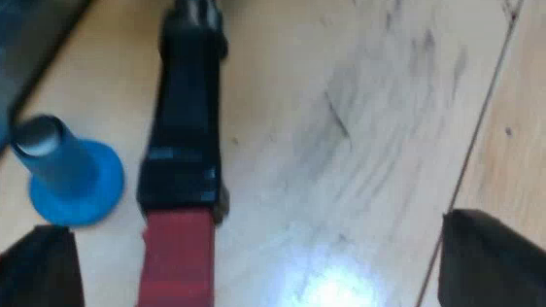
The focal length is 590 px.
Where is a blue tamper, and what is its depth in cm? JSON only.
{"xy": [76, 181], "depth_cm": 29.3}
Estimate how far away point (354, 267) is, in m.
0.304
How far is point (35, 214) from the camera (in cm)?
32.2
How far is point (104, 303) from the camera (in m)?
0.300
